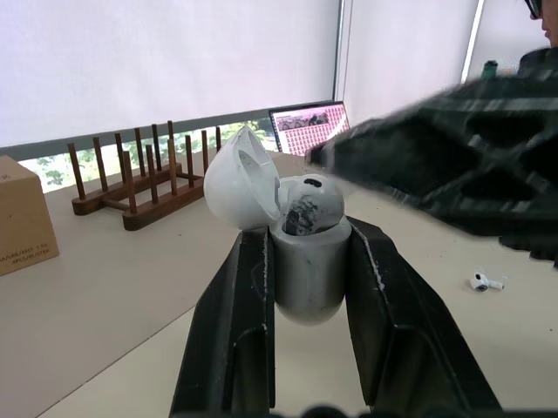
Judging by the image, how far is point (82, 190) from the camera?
0.445 m

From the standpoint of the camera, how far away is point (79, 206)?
0.432 m

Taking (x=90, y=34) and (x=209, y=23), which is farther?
(x=209, y=23)

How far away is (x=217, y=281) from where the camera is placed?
0.073 m

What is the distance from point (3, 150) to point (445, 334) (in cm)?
70.6

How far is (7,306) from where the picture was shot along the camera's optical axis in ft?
0.891

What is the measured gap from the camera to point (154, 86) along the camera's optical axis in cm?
76.7

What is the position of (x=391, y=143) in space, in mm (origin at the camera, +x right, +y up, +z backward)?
(24, 15, -75)

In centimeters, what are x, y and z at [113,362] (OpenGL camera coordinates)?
(-11.3, -10.3, -22.9)

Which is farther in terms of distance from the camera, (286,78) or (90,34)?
(286,78)

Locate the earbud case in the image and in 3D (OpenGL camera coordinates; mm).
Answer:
(305, 271), at (6, -14, -80)

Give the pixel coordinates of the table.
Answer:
(114,297)

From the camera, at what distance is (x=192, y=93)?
0.848 metres

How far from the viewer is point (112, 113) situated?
69.9cm

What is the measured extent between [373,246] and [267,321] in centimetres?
2.9

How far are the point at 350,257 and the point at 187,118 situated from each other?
842mm

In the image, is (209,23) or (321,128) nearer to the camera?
(209,23)

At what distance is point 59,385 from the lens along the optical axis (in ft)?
0.689

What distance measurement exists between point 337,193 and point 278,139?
0.945 m
